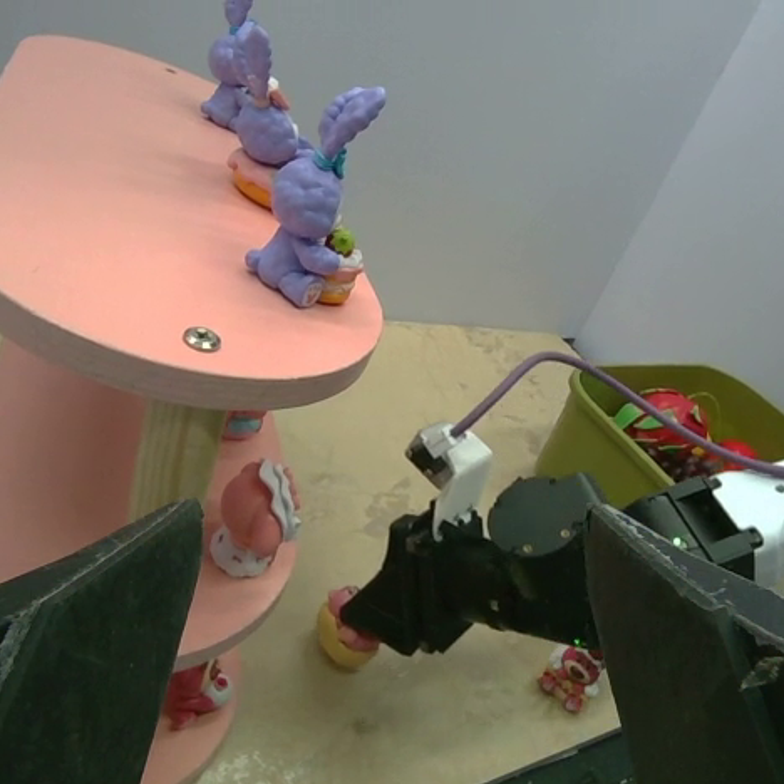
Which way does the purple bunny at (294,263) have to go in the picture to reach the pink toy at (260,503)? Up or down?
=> Down.
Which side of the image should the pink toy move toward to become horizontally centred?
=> Right.
